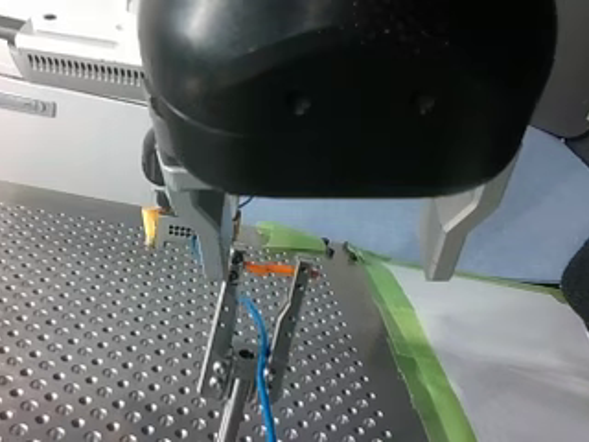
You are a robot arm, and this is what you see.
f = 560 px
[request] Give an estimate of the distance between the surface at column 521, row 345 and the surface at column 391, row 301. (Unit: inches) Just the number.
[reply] 5.6
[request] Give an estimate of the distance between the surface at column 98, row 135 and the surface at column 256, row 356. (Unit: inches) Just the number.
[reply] 35.6
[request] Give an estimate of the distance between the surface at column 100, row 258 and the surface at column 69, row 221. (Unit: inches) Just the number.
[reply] 3.3
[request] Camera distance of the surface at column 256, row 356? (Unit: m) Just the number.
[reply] 0.215
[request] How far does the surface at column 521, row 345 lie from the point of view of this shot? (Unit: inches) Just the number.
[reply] 23.0
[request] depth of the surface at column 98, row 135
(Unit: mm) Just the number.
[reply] 1026
